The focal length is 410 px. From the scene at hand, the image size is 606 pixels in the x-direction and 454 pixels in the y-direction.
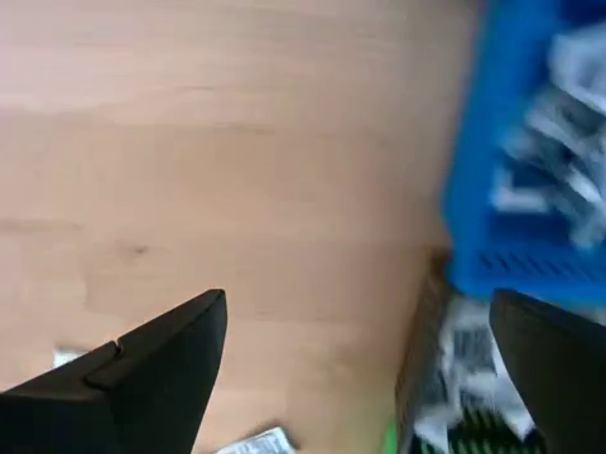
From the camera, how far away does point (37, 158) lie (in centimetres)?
17.4

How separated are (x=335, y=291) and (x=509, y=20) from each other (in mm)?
135

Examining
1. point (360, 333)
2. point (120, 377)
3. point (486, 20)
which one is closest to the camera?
point (120, 377)

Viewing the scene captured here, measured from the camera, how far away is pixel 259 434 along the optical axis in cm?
24.0

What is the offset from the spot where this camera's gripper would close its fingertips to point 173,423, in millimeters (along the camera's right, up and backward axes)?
(-39, -17, 31)

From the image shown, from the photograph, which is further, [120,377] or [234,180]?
[234,180]

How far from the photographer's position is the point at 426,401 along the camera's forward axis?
181 mm

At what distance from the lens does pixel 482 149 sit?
0.134 metres

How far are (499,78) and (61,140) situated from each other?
169mm

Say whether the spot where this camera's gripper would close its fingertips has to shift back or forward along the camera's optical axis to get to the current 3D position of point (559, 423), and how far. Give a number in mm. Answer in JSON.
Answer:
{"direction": "back", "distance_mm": 31}

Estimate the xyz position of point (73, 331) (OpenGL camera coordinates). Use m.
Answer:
(-0.115, -0.052, -0.208)

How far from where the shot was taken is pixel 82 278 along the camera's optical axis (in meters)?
0.197

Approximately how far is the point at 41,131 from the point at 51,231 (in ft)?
0.146

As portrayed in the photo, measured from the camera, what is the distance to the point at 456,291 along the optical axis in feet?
0.507

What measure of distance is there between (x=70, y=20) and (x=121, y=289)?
0.116 metres

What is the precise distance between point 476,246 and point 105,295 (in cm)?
17.0

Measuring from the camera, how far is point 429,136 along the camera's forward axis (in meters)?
0.175

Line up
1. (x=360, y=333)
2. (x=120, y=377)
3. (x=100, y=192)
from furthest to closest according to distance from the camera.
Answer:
(x=360, y=333), (x=100, y=192), (x=120, y=377)

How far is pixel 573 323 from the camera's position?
79mm

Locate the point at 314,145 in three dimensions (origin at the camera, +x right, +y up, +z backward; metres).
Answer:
(0.005, 0.035, -0.175)

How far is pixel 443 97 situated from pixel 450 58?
15 millimetres

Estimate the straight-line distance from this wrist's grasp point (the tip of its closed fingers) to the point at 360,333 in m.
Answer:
0.114

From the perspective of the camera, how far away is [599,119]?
0.147 m

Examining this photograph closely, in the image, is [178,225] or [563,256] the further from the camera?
[178,225]

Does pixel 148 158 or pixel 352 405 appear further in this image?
pixel 352 405

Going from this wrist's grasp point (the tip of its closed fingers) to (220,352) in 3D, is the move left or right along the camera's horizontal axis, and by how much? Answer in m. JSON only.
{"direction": "left", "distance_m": 0.035}

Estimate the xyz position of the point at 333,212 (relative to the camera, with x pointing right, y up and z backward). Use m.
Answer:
(0.014, 0.007, -0.188)
